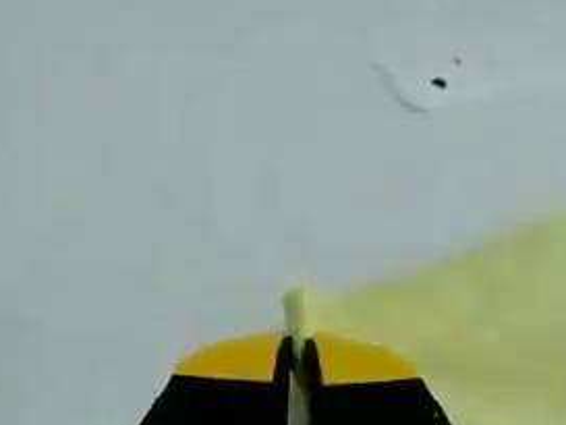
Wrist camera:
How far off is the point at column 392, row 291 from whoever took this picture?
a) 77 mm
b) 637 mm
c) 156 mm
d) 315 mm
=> c
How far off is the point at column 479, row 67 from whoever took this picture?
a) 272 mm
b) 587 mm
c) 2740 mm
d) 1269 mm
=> a
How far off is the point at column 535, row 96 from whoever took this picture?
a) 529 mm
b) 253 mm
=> b
